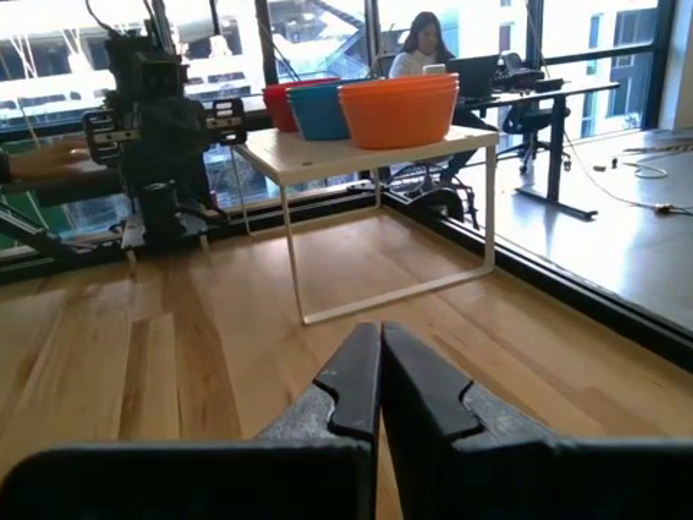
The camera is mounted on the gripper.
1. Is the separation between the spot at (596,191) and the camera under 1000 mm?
no
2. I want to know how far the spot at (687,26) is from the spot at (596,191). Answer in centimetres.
195 cm
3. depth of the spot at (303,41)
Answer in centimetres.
334 cm
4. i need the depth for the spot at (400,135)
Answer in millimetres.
442 mm
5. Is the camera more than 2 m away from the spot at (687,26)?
yes
